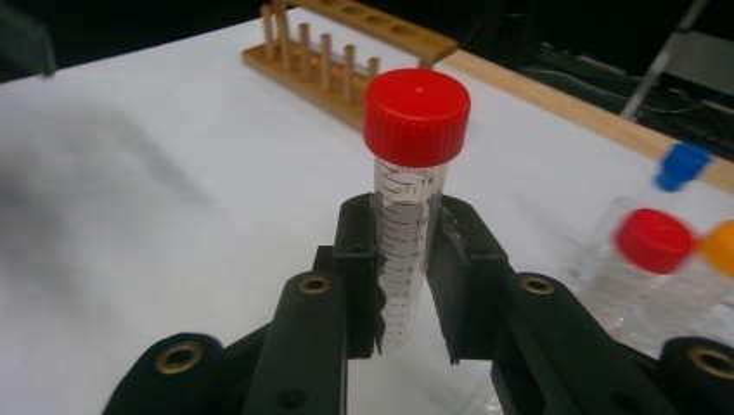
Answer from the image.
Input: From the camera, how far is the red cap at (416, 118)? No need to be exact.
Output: It's roughly 6cm from the lens.
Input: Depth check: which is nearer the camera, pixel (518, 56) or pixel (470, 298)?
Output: The closer one is pixel (470, 298).
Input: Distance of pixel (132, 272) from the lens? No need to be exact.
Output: Estimated at 24cm.
